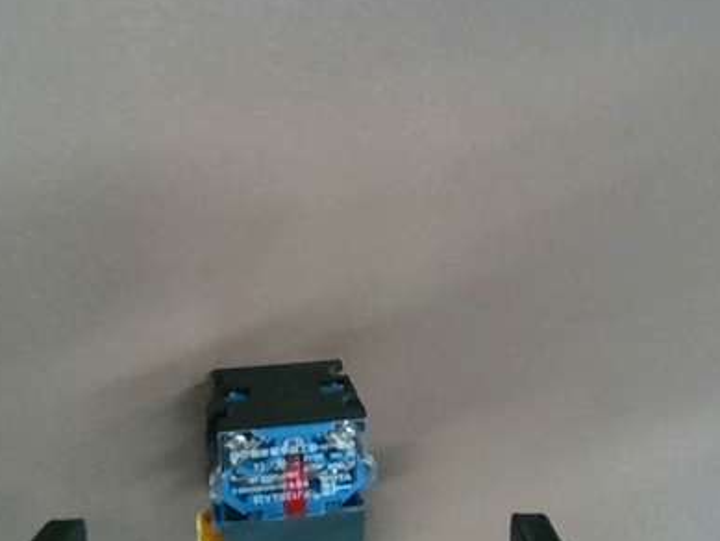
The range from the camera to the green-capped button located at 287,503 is 16cm.
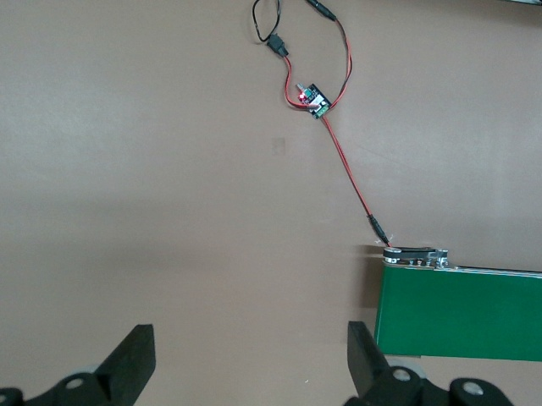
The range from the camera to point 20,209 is 54cm.
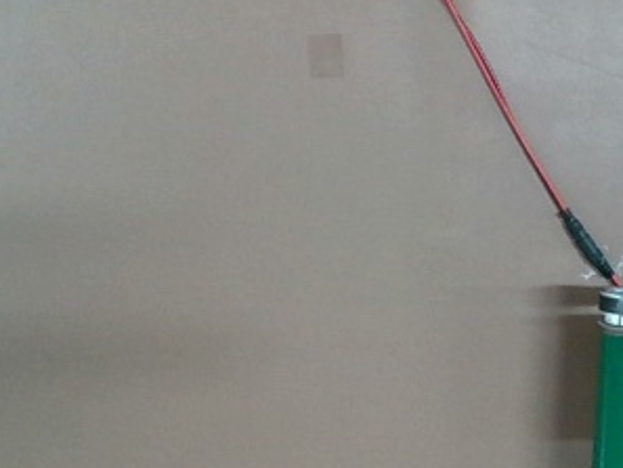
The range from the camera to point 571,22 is 55cm.
